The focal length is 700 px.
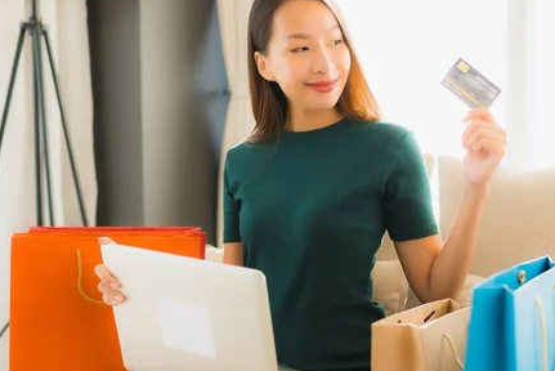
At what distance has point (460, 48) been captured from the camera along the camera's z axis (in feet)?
6.74

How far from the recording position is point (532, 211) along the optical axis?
135 centimetres

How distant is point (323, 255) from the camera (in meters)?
1.25

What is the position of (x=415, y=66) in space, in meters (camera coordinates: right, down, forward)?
(0.42, -0.36, 2.13)

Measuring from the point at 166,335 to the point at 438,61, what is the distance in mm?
1342

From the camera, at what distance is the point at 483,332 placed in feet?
2.61

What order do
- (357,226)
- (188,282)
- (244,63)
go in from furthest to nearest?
1. (244,63)
2. (357,226)
3. (188,282)

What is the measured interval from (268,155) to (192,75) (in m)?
1.11

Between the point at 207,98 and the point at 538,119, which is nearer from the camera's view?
the point at 538,119

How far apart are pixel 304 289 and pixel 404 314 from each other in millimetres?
328

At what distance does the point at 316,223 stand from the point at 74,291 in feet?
1.65

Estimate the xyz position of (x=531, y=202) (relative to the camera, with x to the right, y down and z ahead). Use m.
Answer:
(0.50, 0.03, 1.36)

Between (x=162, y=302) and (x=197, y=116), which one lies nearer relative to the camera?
(x=162, y=302)

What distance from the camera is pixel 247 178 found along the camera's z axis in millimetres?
1394

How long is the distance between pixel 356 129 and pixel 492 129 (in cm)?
28

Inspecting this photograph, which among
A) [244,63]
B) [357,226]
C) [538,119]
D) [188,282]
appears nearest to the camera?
[188,282]

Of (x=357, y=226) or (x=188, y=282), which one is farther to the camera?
(x=357, y=226)

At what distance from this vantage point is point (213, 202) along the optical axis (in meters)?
2.52

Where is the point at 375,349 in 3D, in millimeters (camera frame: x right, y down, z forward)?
(125, 209, 881)

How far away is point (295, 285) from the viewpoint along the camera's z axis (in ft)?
4.13

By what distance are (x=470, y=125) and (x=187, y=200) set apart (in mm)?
1448

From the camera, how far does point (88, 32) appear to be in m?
2.44

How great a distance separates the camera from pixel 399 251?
1.30 meters
